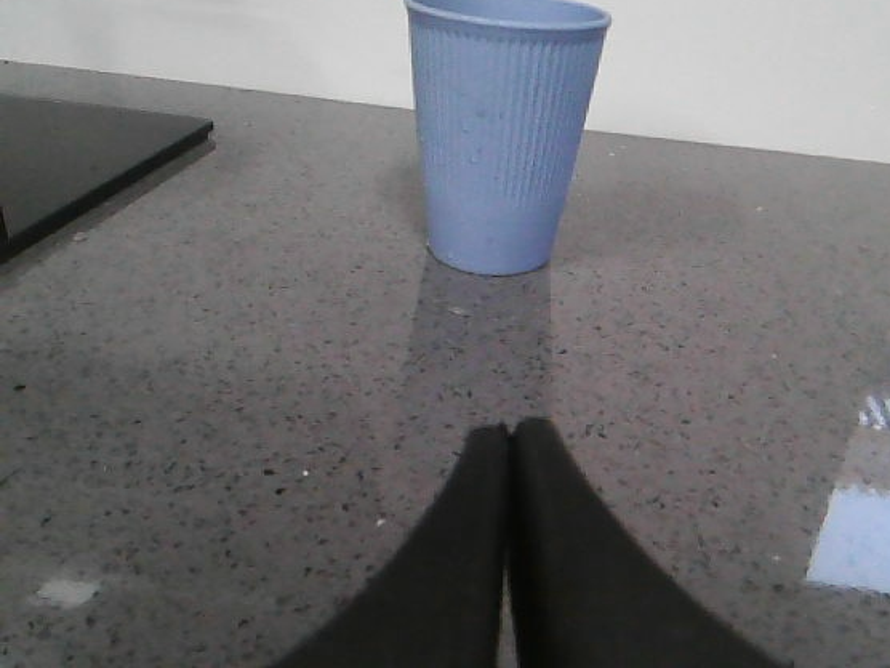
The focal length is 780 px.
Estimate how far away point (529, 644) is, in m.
0.083
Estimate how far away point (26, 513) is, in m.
0.198
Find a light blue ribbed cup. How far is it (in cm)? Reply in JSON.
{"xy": [503, 60], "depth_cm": 28.2}
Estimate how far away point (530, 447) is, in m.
0.103
